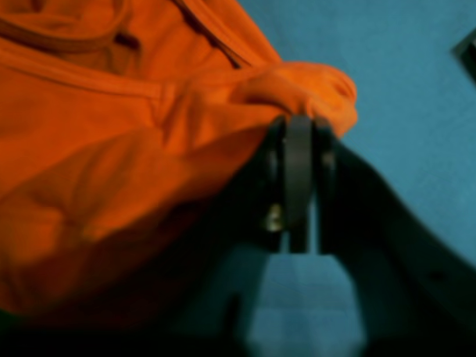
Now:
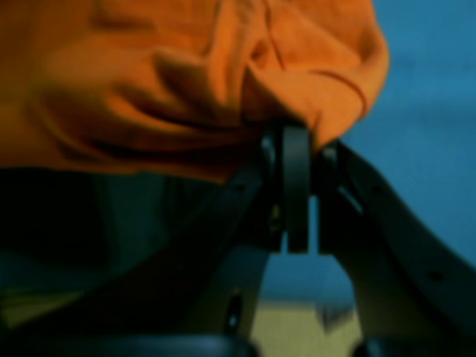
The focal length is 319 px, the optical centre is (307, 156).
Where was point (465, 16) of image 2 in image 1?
[452, 230]
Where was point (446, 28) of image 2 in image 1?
hidden
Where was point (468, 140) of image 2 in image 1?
out of view
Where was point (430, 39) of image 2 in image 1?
hidden
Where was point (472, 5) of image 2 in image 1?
[463, 215]
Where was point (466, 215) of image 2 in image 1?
out of view
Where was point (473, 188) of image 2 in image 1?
out of view
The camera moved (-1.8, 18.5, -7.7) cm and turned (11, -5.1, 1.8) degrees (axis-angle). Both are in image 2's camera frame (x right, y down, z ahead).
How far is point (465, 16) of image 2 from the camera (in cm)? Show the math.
Match in image 1: (452, 230)
Lens distortion: small
Corrected for the turn = (452, 230) rotated by (-11, 5.1, -1.8) degrees = (503, 298)
Parallax in y = 298 - 16 = 282 px
Pixels from centre = 298 - 156 = 142 px
Depth = (focal length × move down - pixels from centre × move ahead) / parallax = (319 × 18.5 - 142 × (-7.7)) / 282 = (5901.5 - (-1093.4)) / 282 = 6994.9 / 282 = 24.8 cm
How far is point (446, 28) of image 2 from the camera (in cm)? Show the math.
Match in image 1: hidden, so can't triangulate
Depth by eye ≈ 24.6 cm
